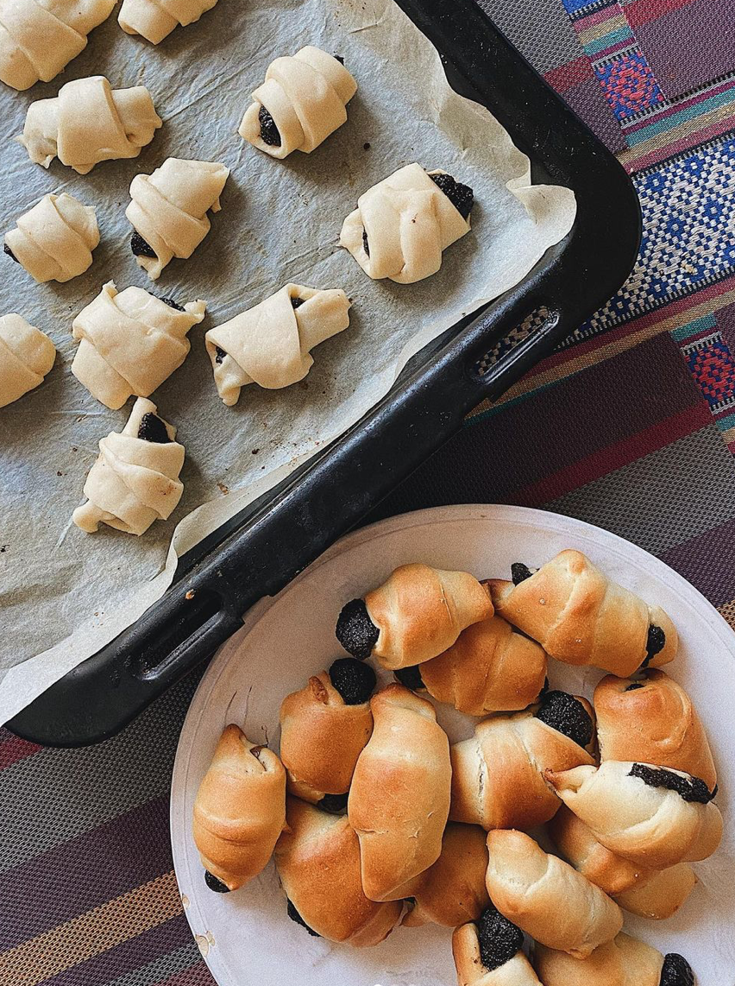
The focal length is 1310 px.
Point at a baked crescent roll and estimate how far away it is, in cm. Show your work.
Position in the image: (400, 793)
Edge pixels: (390, 900), (408, 690)
Size in the image = sqrt((408 - 390)**2 + (900 - 690)**2) = 211 px
True size ~ 8.8 cm
Distance from the camera = focal length * true size / size in the image = 1310 * 8.8 / 211 = 54.6 cm
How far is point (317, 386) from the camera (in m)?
0.567
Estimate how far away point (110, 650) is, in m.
0.541
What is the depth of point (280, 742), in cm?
57.7
